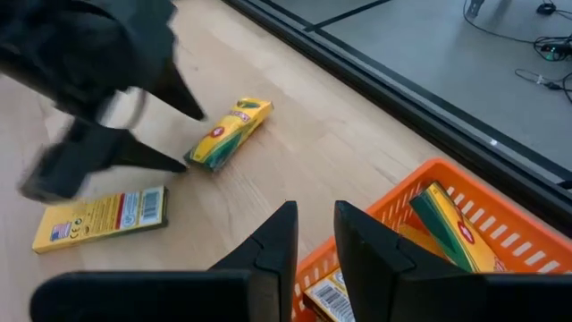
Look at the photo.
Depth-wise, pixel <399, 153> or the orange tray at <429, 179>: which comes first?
orange tray at <429, 179>
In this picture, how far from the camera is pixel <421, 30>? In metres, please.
2.082
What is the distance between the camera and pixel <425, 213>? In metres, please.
0.169
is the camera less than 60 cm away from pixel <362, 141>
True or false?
true
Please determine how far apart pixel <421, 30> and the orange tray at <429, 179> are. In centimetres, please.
230.0
